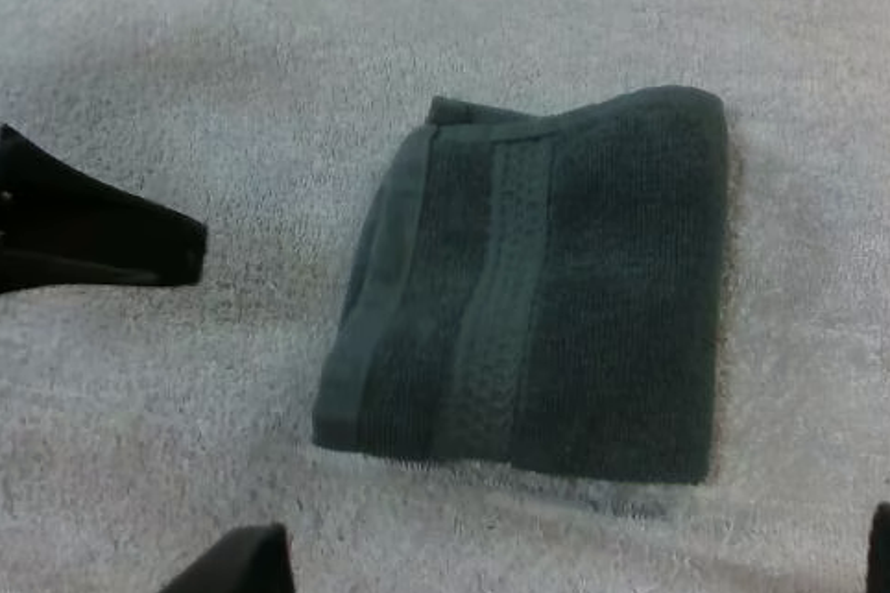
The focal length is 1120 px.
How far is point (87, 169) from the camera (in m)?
0.52
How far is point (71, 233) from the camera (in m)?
0.37
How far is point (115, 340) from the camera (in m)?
0.48
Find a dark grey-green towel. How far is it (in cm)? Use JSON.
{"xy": [529, 324], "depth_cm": 43.4}
